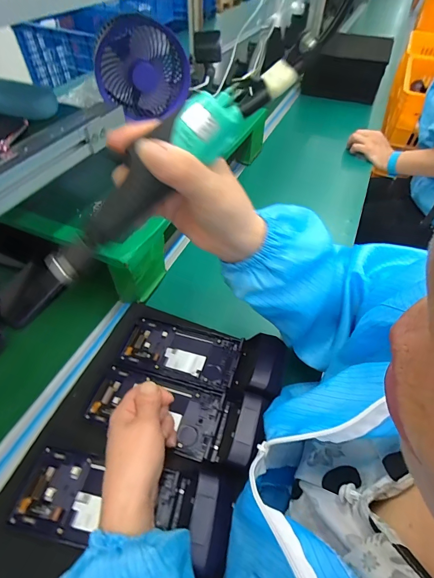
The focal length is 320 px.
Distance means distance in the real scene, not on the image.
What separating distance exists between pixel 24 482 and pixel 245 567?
0.252m

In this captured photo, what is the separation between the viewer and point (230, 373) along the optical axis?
0.429 metres

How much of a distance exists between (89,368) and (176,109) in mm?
488

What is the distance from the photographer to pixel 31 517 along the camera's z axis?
326 mm

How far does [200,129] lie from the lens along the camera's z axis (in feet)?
0.750

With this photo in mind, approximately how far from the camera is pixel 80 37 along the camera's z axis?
66.6 centimetres

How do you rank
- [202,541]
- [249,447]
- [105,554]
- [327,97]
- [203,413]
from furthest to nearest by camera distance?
[327,97] > [203,413] > [249,447] > [202,541] > [105,554]

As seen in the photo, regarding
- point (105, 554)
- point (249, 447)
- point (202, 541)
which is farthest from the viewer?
point (249, 447)

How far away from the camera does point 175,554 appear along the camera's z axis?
25.1 cm

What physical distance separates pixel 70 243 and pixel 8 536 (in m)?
0.352

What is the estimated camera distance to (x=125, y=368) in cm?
43.7

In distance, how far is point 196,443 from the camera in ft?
1.233

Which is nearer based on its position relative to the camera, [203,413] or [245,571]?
[245,571]

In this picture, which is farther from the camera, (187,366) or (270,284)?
(187,366)

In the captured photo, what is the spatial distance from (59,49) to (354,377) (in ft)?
2.850

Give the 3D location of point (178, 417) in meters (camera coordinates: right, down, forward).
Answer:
(-0.047, 0.158, 0.394)

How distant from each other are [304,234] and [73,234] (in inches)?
13.63

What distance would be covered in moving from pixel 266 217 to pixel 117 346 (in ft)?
0.936

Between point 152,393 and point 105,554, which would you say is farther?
point 152,393

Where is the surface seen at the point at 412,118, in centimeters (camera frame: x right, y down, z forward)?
(63.4, -55.3, 104.2)

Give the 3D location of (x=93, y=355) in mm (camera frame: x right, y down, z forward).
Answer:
(-176, 95, 457)

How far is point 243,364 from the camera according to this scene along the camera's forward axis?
443mm

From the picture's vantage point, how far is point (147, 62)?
542 millimetres
